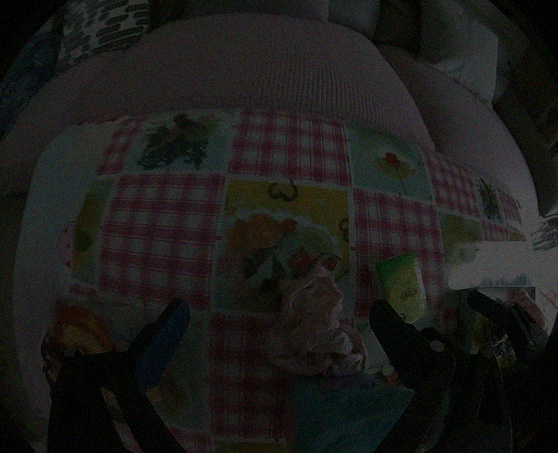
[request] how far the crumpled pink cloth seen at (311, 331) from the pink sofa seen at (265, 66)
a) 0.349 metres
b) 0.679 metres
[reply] a
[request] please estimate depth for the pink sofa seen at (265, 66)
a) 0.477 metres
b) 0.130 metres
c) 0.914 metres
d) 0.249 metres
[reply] d
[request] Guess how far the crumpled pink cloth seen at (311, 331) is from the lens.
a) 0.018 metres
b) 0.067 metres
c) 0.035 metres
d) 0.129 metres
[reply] d
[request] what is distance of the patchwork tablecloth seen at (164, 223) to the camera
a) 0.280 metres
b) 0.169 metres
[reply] b
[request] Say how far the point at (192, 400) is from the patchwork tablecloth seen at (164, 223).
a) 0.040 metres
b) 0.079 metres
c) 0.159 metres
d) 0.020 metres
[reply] c
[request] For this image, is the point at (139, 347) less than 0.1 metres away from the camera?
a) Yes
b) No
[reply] a
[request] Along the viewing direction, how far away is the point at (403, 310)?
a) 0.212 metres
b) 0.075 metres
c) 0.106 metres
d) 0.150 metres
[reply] d
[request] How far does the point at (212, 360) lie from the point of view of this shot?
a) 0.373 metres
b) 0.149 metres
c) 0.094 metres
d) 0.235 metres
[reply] b
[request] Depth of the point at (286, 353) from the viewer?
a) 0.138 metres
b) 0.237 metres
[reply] a
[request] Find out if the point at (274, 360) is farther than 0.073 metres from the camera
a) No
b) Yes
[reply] b
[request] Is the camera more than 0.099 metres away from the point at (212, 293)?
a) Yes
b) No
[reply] a
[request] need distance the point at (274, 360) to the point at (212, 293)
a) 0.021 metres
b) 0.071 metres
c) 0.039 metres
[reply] b
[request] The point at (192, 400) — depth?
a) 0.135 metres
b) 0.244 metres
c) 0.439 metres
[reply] a
